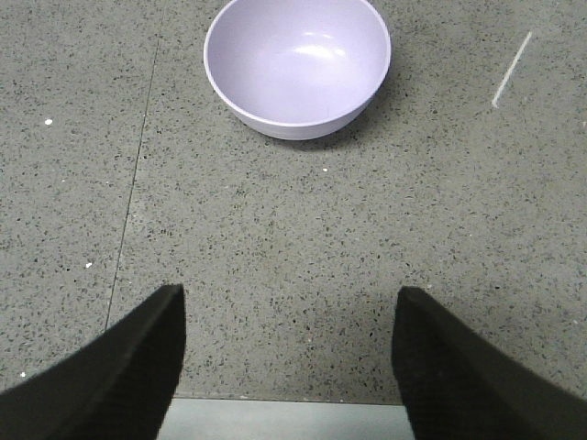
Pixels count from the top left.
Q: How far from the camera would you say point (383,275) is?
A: 31.7 cm.
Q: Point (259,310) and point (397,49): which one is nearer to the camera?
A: Point (259,310).
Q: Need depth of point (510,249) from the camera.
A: 32.1 cm.
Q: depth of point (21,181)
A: 35.6 cm.
